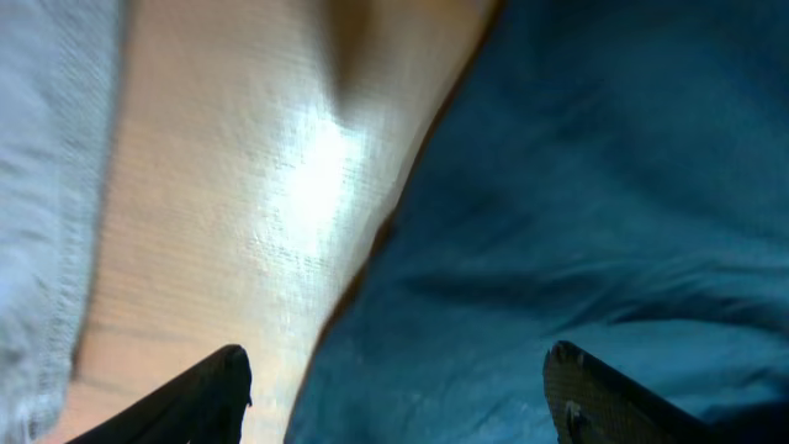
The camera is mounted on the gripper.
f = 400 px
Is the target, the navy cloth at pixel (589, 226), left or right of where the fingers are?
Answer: Right
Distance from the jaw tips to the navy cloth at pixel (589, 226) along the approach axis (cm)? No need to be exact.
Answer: About 8 centimeters
